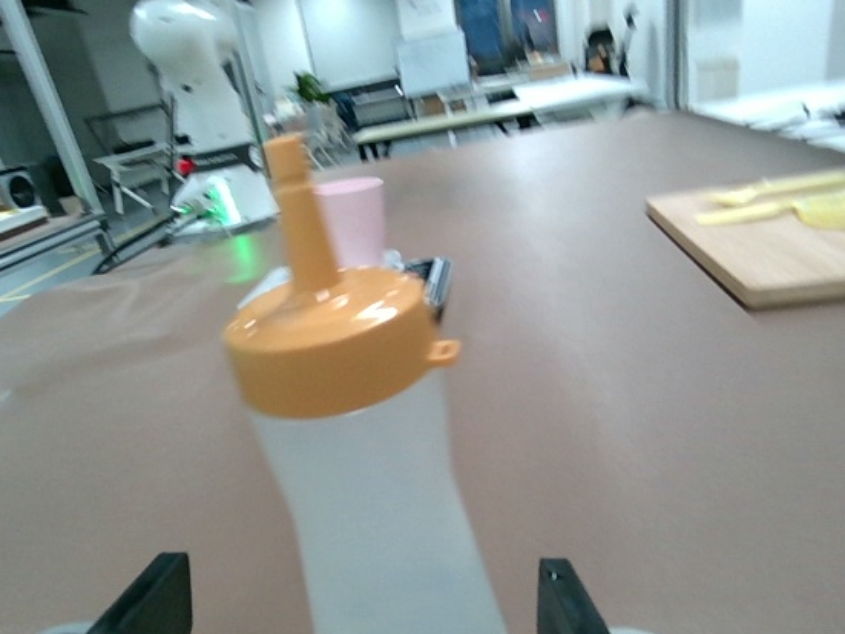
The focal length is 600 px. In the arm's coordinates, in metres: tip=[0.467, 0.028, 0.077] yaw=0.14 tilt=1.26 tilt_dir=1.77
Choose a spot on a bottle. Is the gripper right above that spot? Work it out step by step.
Bottle: pixel (338, 353)
Going straight down, the gripper lands at: (369, 568)
Error right in the image ≈ 0.009 m (measured in the arm's xy plane; from this camera angle, the point appears left of the landing spot)
Error up in the image ≈ -0.009 m (measured in the arm's xy plane; from this camera angle, the point appears above the landing spot)
Image right, in the arm's axes = (cos(yaw), sin(yaw)) = (cos(0.14), sin(0.14)) = (0.990, 0.140)
Image up, in the arm's axes = (-sin(yaw), cos(yaw)) = (-0.140, 0.990)
Move = error right × image right + error up × image up = 0.009 × (0.990, 0.140) + (-0.009) × (-0.140, 0.990) = (0.010, -0.008) m
Goal = tip + move = (0.467, 0.028) + (0.010, -0.008) = (0.477, 0.020) m
Distance to move = √(0.010² + (-0.008)²) = 0.013 m
Lined up (within 0.02 m)? 0.013 < 0.02, so yes
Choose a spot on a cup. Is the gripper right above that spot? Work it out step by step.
Cup: pixel (351, 203)
Going straight down, the gripper lands at: (369, 568)
Error right in the image ≈ -0.033 m
Error up in the image ≈ 0.436 m
Image right, in the arm's axes = (cos(yaw), sin(yaw)) = (cos(0.14), sin(0.14)) = (0.990, 0.140)
Image up, in the arm's axes = (-sin(yaw), cos(yaw)) = (-0.140, 0.990)
Move = error right × image right + error up × image up = -0.033 × (0.990, 0.140) + 0.436 × (-0.140, 0.990) = (-0.094, 0.427) m
Goal = tip + move = (0.467, 0.028) + (-0.094, 0.427) = (0.373, 0.455) m
Distance to move = √((-0.094)² + 0.427²) = 0.437 m
Lined up (within 0.02 m)? 0.437 ≥ 0.02, so no
